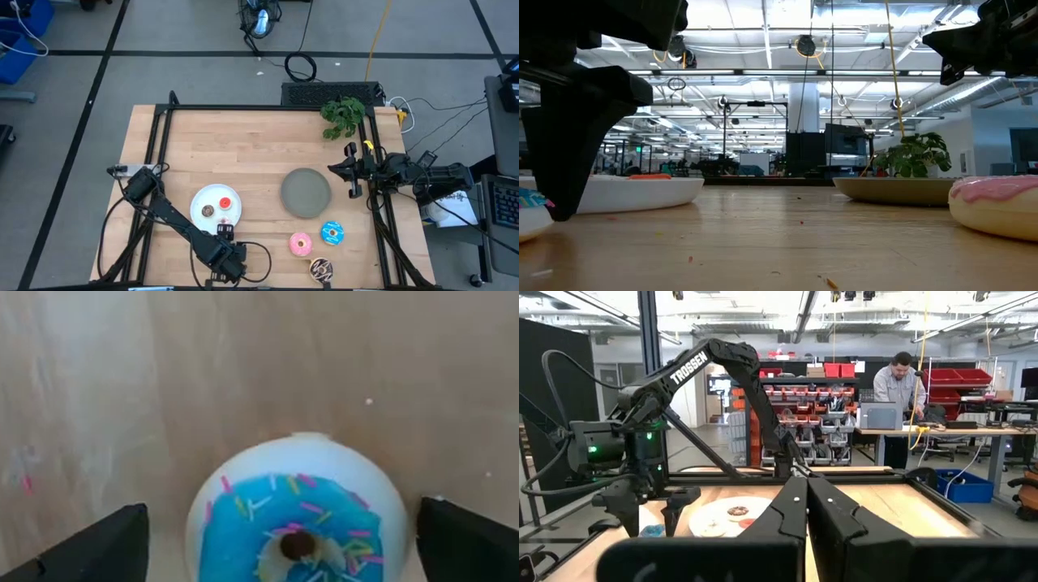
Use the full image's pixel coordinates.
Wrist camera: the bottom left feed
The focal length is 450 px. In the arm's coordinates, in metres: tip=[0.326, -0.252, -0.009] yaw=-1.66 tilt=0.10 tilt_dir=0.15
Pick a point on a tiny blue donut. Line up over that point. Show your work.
Tiny blue donut: pixel (294, 554)
Where the gripper would land: (280, 512)
Gap right in the picture: about 0.001 m
Gap up in the picture: about -0.001 m
Picture right, in the arm's axes = (cos(yaw), sin(yaw)) = (cos(-1.66), sin(-1.66)) = (-0.089, -0.996)
Picture up, in the arm's axes = (-sin(yaw), cos(yaw)) = (0.996, -0.089)
Move = gap right * picture right + gap up * picture up = 0.001 * (-0.089, -0.996) + (-0.001) * (0.996, -0.089) = (-0.001, -0.001) m
Goal = tip + move = (0.326, -0.252) + (-0.001, -0.001) = (0.325, -0.253) m
Distance to move = sqrt((-0.001)^2 + (-0.001)^2) = 0.001 m
Lined up to begin with (within 0.02 m)? 0.001 < 0.02, so yes
